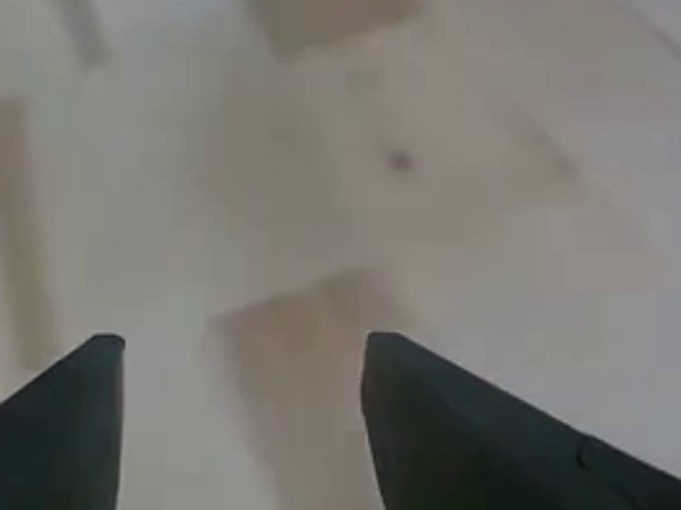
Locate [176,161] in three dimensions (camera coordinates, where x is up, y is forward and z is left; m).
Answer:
(0.024, 0.206, 0.042)

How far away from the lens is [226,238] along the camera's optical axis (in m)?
0.189

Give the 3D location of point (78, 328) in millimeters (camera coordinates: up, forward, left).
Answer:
(-17, 175, 58)

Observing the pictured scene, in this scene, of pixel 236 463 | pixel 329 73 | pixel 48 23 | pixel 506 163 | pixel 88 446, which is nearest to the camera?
pixel 88 446

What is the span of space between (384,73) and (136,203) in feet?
0.246

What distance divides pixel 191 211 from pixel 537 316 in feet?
0.263

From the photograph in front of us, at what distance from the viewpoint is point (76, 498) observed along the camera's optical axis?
0.237 feet

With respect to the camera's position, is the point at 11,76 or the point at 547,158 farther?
the point at 11,76

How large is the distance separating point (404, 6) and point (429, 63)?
2.7cm

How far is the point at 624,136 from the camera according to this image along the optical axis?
20.3 centimetres

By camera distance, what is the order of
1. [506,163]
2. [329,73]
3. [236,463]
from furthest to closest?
[329,73] > [506,163] > [236,463]

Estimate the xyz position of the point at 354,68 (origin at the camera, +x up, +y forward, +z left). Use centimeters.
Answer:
(5.1, 22.4, -0.3)

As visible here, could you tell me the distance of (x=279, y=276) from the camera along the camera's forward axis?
0.596 ft

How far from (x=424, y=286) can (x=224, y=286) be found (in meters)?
0.043

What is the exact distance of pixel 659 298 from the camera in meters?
0.175

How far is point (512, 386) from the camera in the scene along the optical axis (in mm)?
164

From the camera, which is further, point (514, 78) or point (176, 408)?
point (514, 78)

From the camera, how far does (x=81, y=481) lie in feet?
0.244

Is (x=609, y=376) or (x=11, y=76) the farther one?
(x=11, y=76)

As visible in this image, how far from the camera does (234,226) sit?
0.191 metres

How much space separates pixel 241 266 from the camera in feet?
0.604

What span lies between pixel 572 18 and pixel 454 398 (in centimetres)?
16.9

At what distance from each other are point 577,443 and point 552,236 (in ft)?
0.361
